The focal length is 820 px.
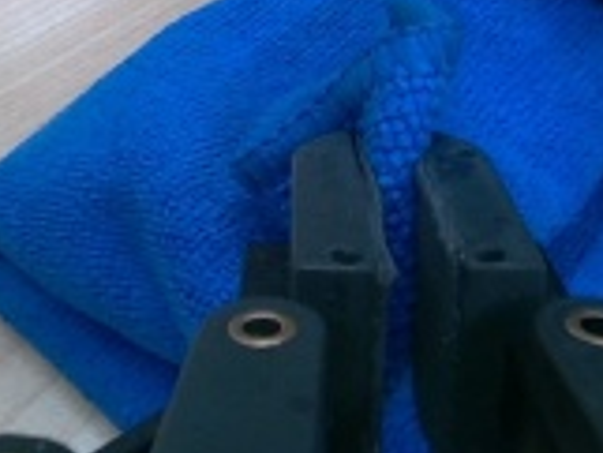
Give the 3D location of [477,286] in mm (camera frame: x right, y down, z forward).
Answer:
(16, 5, 73)

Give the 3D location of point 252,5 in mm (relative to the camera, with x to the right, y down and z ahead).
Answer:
(-12, -53, 189)

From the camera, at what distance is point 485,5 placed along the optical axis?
0.146m

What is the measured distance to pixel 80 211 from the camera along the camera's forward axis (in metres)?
0.149

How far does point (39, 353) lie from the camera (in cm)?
16.2

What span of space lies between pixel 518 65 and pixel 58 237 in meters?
0.089

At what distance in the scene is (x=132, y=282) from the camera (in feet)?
0.460

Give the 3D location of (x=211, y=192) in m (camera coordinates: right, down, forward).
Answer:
(-0.015, -0.006, 0.132)

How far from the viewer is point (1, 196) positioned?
6.04 inches

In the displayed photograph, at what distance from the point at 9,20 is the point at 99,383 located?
106mm

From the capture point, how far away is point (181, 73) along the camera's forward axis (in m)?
0.167

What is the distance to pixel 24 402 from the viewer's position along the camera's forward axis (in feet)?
0.513

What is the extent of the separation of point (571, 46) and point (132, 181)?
8.3 cm

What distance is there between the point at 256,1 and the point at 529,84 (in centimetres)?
7.7

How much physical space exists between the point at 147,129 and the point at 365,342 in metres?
0.088

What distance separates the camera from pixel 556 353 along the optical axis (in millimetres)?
64

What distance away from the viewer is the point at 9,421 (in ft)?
0.505
